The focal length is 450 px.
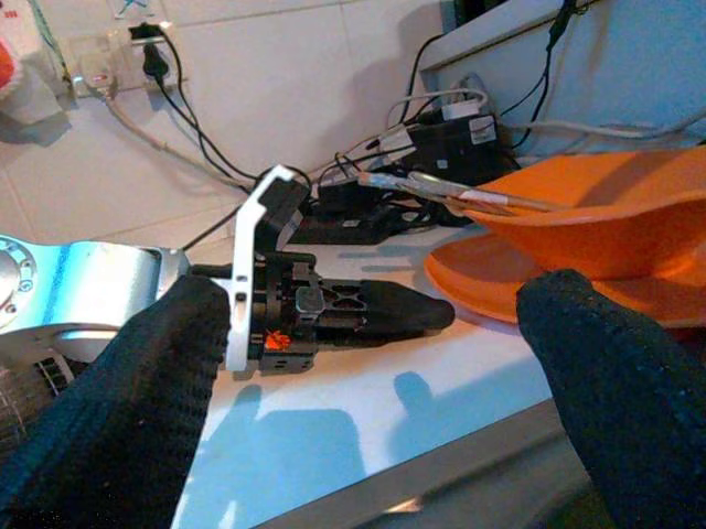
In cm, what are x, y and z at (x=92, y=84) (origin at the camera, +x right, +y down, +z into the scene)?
(-37.7, -24.8, 62.6)

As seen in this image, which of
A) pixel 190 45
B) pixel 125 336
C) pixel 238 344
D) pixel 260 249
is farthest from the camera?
pixel 190 45

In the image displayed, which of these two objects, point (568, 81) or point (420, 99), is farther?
point (420, 99)

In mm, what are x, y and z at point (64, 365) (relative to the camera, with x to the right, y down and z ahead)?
(-148, 55, 222)

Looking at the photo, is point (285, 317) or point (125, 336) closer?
point (125, 336)

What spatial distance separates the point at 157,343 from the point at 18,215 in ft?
2.476

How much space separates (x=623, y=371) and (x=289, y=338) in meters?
0.180

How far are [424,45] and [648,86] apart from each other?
0.422 m

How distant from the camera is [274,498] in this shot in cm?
17.1

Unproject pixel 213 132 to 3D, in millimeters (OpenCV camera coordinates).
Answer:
(-227, -199, 702)

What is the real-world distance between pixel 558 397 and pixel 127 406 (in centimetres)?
7.7

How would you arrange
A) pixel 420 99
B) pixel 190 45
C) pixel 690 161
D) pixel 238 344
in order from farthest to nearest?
pixel 420 99 > pixel 190 45 > pixel 690 161 > pixel 238 344

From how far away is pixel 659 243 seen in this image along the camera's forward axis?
9.10 inches

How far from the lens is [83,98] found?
635 millimetres

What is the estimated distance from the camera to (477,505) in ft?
0.492

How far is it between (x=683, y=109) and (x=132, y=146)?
0.697 m

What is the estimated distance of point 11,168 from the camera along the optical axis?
0.635 metres

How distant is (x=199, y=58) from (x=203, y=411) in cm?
71.0

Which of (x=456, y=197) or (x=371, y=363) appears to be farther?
(x=456, y=197)

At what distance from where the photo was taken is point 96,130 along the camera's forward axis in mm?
650

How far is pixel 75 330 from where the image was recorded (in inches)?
7.54

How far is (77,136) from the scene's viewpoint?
25.36 inches

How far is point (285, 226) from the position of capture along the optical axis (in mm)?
250
